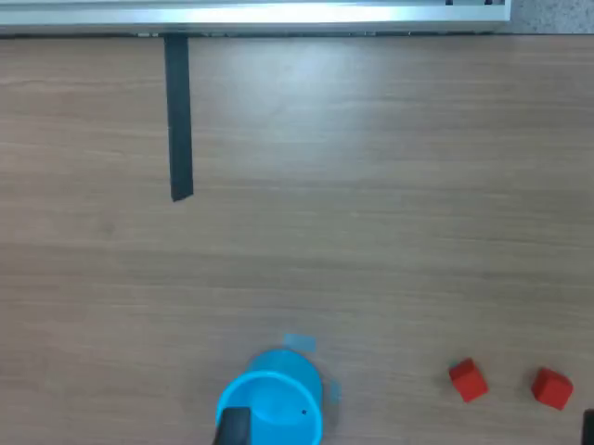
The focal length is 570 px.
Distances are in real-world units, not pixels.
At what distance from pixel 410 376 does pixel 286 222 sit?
0.198 meters

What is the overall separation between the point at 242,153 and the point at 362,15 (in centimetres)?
18.0

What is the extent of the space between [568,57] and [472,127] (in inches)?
3.79

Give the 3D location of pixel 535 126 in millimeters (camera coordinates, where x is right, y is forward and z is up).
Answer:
(213, 508, 87)

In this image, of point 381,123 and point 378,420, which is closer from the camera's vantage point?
point 381,123

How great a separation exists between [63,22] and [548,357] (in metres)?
0.530

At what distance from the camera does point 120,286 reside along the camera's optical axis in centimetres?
60.0

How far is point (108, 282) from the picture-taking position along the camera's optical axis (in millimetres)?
602

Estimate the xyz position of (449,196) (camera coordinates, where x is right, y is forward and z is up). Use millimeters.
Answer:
(143, 531, 26)

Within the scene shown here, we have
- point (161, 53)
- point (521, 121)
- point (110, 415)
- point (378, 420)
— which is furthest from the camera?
point (110, 415)

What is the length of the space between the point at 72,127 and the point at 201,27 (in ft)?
0.604

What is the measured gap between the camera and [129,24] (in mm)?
478

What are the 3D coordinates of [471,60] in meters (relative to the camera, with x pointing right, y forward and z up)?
(0.155, 0.506, 0.145)

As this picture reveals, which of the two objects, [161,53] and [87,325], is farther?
[87,325]

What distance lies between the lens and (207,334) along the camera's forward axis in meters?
0.596

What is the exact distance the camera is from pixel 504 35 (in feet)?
1.635

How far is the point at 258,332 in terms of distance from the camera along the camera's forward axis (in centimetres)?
58.7

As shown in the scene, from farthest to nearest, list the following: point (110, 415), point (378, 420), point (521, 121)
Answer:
point (110, 415), point (378, 420), point (521, 121)

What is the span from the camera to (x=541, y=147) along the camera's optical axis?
1.676ft

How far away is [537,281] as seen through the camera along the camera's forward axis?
20.99 inches

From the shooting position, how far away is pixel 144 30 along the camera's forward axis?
501mm

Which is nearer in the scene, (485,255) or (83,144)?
(485,255)

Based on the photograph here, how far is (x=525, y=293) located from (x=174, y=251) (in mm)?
346
